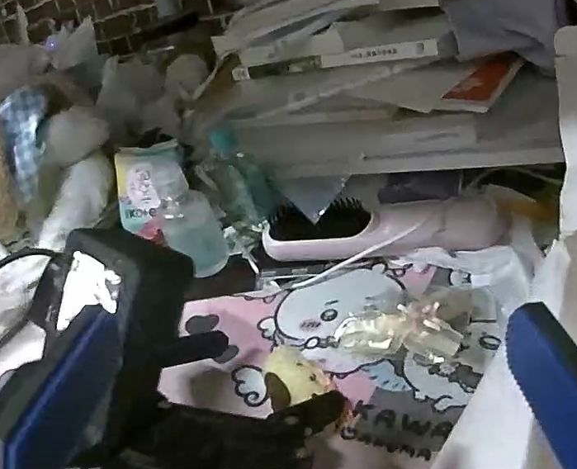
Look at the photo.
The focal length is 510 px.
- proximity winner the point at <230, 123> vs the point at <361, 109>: The point at <361, 109>
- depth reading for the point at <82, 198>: 19 inches
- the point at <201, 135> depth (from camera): 22 inches
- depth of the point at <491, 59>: 15 inches
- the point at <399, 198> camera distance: 16 inches
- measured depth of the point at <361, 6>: 16 inches
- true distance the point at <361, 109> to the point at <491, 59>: 5 inches
